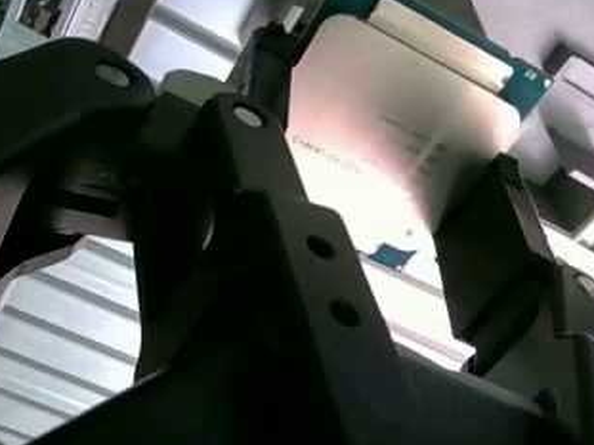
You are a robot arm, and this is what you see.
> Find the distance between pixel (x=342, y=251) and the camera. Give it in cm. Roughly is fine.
Maybe 9 centimetres.
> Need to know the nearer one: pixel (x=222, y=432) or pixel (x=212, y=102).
Pixel (x=222, y=432) is closer.
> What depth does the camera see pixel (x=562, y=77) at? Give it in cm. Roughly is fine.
Depth: 37 centimetres.
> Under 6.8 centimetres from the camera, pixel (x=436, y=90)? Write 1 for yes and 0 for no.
0
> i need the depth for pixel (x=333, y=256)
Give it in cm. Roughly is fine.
It's about 9 centimetres away.
